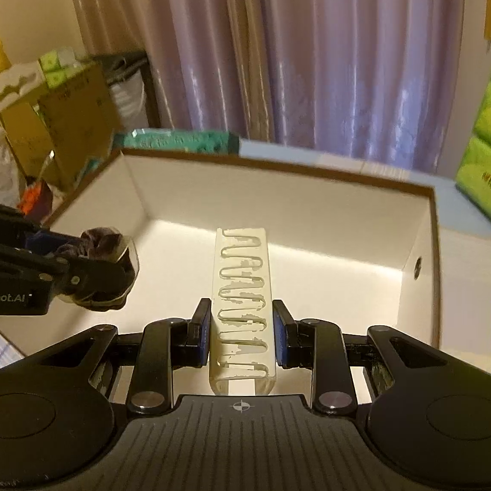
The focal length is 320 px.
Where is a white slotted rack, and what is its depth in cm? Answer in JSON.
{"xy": [242, 307], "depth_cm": 12.9}
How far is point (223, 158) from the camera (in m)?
0.31
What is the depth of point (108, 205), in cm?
35.9
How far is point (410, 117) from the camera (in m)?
1.11
